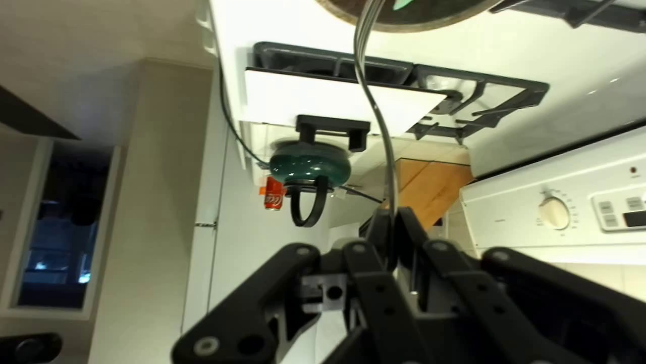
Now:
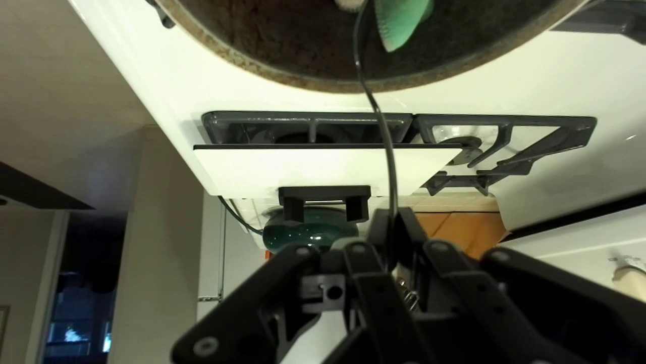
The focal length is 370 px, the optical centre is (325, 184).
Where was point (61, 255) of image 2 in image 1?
[43, 182]
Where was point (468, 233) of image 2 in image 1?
[441, 180]
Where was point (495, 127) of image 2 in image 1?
[474, 84]
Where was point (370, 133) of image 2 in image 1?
[378, 75]
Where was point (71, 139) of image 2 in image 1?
[67, 64]
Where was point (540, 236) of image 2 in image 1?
[497, 178]
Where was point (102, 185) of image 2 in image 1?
[92, 116]
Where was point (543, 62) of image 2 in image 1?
[511, 33]
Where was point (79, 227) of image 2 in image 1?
[62, 157]
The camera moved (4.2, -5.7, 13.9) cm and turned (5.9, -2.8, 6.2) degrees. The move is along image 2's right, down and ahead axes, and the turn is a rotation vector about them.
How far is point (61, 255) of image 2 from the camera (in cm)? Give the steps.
Same point in image 1: (43, 182)
Lens distortion: small
Without the rotation = (43, 182) rotated by (-5.9, 2.8, -6.2) degrees = (72, 248)
Parallax in x = 72 - 61 = 11 px
Pixels from centre = 72 - 325 = -253 px
Depth = (focal length * move right - pixels from centre * move ahead) / parallax = (370 * 4.2 - (-253) * 13.9) / 11 = (1554 - (-3516.7)) / 11 = 5070.7 / 11 = 461.0 cm
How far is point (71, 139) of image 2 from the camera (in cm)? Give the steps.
Same point in image 1: (67, 64)
Lens distortion: small
Without the rotation = (67, 64) rotated by (-5.9, 2.8, -6.2) degrees = (90, 134)
Parallax in x = 90 - 71 = 19 px
Pixels from centre = 90 - 325 = -235 px
Depth = (focal length * move right - pixels from centre * move ahead) / parallax = (370 * 4.2 - (-235) * 13.9) / 19 = (1554 - (-3266.5)) / 19 = 4820.5 / 19 = 253.7 cm
